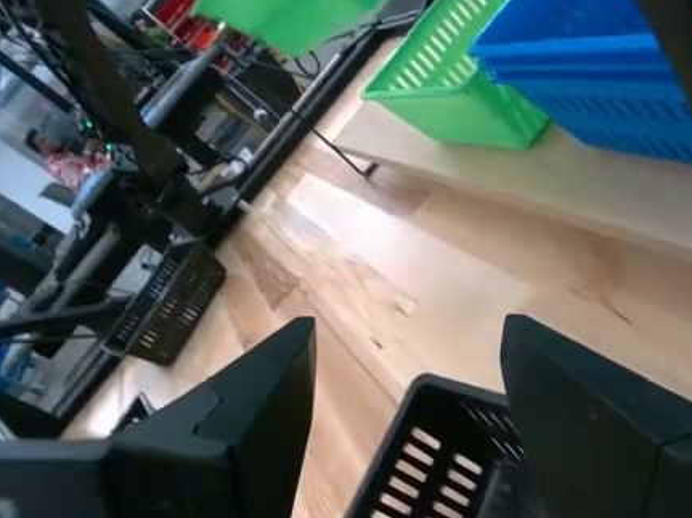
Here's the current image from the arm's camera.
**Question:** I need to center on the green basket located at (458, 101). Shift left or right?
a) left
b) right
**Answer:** b) right

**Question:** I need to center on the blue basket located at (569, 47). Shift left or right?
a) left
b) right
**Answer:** b) right

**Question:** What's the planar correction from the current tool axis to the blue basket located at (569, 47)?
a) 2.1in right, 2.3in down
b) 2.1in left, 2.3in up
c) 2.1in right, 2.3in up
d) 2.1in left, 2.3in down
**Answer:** c) 2.1in right, 2.3in up

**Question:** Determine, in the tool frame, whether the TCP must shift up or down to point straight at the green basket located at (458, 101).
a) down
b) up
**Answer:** b) up

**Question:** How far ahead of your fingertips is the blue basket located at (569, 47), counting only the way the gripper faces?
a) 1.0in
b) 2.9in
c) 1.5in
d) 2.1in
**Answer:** b) 2.9in

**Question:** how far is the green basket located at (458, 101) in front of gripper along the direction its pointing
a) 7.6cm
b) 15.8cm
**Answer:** b) 15.8cm

